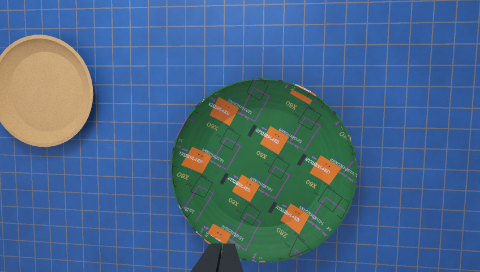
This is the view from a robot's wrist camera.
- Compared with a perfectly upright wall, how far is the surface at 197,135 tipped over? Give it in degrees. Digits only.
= 57
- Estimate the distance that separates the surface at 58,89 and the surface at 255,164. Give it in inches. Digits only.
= 11
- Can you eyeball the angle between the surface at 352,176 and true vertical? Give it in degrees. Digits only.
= 36
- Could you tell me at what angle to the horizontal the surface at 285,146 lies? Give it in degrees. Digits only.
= 0
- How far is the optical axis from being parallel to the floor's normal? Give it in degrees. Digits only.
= 8
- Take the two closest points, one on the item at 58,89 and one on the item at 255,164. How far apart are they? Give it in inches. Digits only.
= 5
